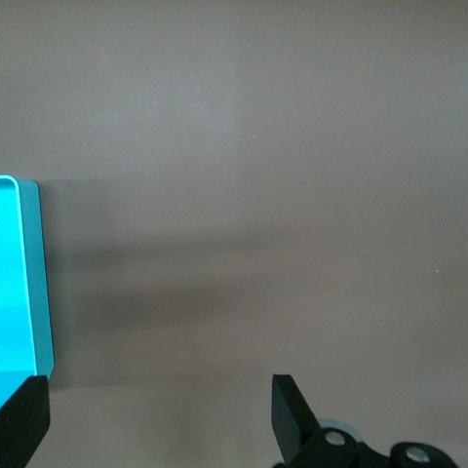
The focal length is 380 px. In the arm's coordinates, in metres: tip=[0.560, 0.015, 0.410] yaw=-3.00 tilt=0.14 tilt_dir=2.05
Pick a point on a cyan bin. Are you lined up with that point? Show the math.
Cyan bin: pixel (34, 284)
Where the gripper would land: (165, 221)
Offset right in the picture: about -0.177 m
Offset up in the picture: about -0.068 m
Picture right, in the arm's axes = (cos(yaw), sin(yaw)) = (cos(-3.00), sin(-3.00)) = (-0.990, -0.141)
Picture up, in the arm's axes = (-sin(yaw), cos(yaw)) = (0.141, -0.990)
Move = offset right * picture right + offset up * picture up = -0.177 * (-0.990, -0.141) + (-0.068) * (0.141, -0.990) = (0.166, 0.092) m
Target = tip + move = (0.560, 0.015) + (0.166, 0.092) = (0.726, 0.107) m
Length of the move = sqrt(0.166^2 + 0.092^2) = 0.190 m
Lined up (within 0.02 m)? 0.190 >= 0.02, so no
